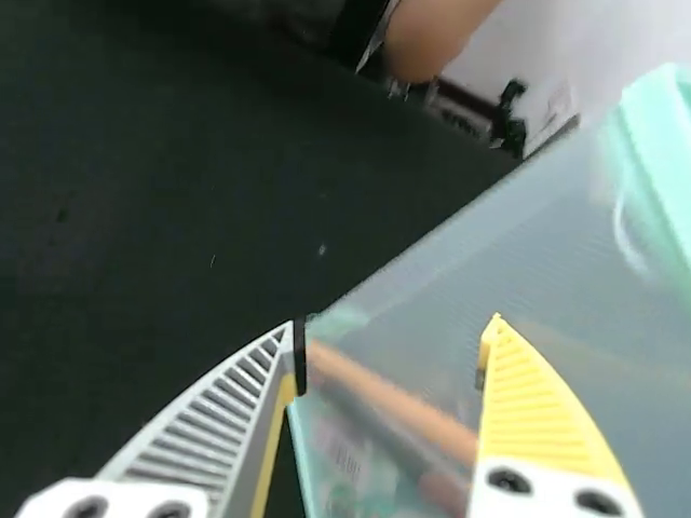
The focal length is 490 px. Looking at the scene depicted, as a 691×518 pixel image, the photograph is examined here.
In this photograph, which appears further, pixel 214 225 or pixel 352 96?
pixel 352 96

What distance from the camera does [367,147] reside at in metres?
0.379

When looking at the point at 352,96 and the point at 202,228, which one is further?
the point at 352,96

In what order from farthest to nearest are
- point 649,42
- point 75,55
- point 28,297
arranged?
point 649,42 > point 75,55 > point 28,297

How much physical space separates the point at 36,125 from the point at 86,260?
3.56 inches

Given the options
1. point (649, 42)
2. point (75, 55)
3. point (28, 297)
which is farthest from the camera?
point (649, 42)

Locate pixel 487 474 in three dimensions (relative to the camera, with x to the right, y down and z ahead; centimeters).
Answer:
(2.5, 3.6, 7.9)

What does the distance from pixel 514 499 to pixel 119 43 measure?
1.173 feet

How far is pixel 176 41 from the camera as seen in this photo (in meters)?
0.354

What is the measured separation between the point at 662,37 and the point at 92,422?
1337mm

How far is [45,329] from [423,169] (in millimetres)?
281

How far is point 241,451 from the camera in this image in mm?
89

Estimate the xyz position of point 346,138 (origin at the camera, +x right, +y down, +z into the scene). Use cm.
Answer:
(0.9, -8.7, 37.4)

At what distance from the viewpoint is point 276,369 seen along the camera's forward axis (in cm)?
11.1

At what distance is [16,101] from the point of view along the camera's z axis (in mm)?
283

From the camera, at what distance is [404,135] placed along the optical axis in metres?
0.403

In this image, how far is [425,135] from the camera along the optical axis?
0.414 meters

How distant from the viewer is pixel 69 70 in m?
0.307

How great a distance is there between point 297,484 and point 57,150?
0.732ft

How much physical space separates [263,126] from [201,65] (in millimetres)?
64

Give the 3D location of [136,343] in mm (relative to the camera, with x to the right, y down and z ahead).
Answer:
(-98, 45, 245)

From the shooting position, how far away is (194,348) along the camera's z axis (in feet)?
0.838
